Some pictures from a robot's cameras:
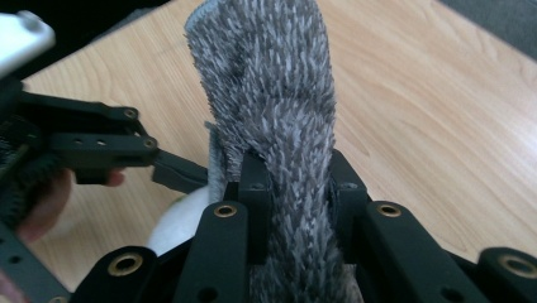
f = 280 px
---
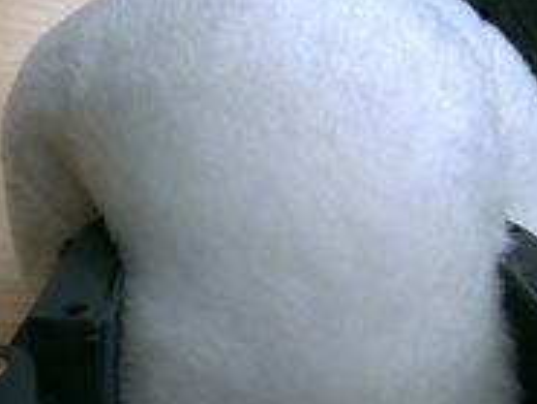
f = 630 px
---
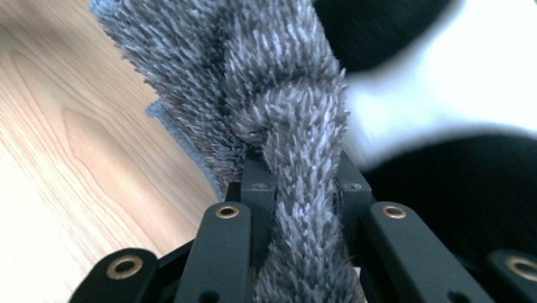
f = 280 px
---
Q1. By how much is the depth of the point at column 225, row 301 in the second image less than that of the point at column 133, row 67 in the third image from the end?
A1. 9.1 inches

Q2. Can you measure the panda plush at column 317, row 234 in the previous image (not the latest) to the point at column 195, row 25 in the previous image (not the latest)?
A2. 1.2 inches

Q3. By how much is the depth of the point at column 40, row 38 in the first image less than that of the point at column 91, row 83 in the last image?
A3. 3.4 inches

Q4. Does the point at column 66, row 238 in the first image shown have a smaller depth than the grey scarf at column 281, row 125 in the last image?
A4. no

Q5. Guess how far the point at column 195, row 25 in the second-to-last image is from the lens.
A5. 3.3 inches

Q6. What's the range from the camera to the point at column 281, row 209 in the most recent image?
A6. 3.0 inches

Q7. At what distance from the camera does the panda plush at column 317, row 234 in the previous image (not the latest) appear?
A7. 3.0 inches

